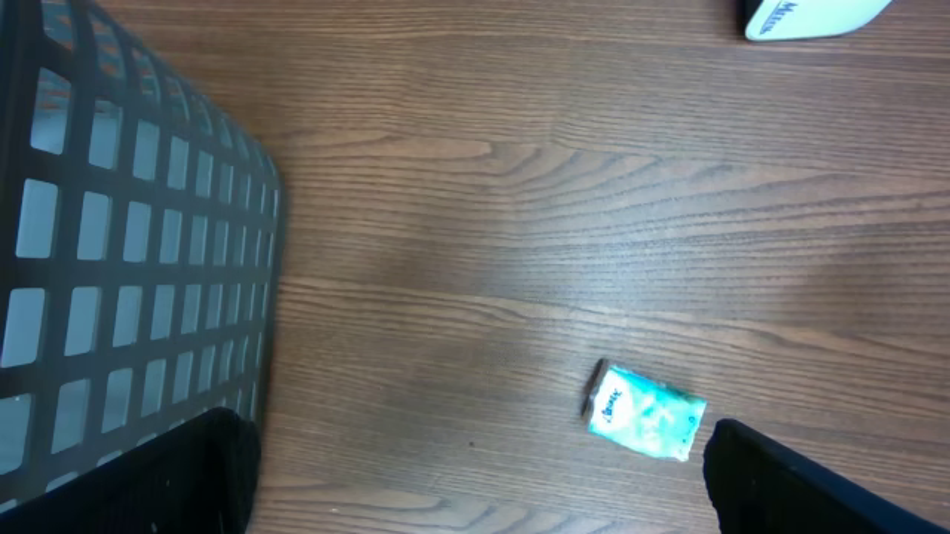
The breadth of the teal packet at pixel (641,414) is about 4.9 centimeters.
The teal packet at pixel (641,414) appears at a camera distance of 34.3 centimeters.
